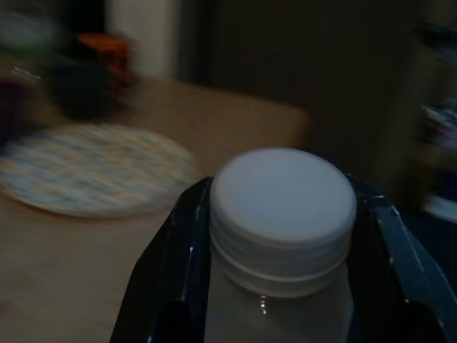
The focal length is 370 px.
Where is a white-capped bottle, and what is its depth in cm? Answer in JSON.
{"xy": [281, 234], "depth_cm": 7.4}
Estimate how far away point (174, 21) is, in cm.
87.0
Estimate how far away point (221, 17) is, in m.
0.918
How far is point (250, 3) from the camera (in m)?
0.892
